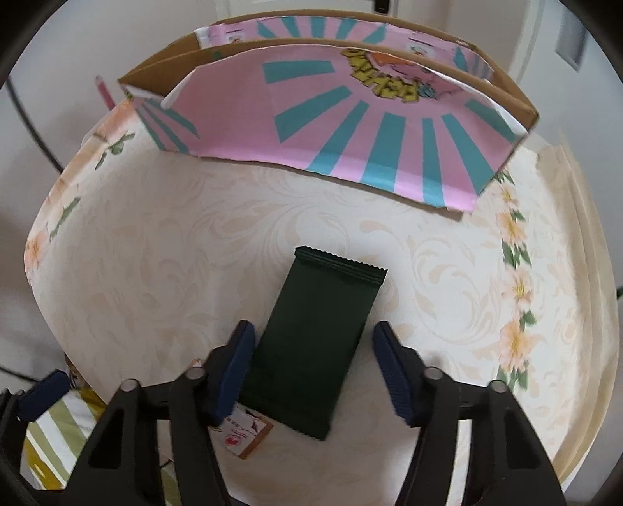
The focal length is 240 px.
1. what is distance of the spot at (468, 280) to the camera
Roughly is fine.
about 13 cm
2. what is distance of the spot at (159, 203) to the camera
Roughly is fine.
about 16 cm
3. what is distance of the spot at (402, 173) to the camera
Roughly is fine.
about 14 cm
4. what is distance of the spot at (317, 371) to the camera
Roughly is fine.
about 11 cm
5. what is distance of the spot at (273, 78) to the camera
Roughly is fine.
about 10 cm
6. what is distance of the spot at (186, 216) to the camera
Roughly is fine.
about 15 cm
